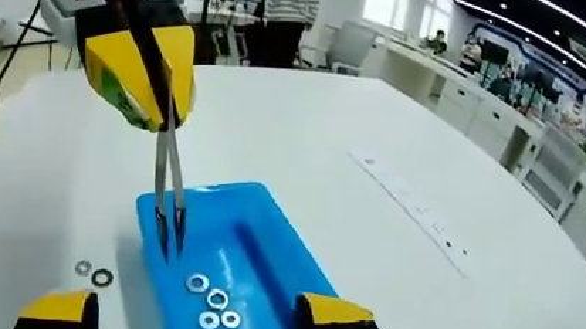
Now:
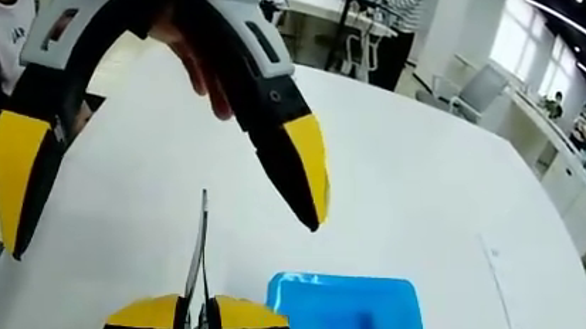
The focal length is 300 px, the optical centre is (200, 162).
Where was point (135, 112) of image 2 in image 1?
[23, 132]
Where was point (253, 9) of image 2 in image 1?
moved
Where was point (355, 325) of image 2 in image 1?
[235, 234]
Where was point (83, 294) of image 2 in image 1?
[11, 264]
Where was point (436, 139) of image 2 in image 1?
[294, 94]
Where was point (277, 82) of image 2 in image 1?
moved
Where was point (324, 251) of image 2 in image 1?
hidden
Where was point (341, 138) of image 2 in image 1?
[198, 111]
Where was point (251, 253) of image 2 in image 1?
[132, 205]
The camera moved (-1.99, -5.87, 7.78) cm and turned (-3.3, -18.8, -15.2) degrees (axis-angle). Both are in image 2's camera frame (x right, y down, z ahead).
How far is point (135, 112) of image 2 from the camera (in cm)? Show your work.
Same point in image 1: (23, 132)
Lens distortion: too large to triangulate
Depth ≈ 39.6 cm
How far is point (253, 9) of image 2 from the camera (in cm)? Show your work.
Same point in image 1: it moved, so can't triangulate
Depth ≈ 14.1 cm
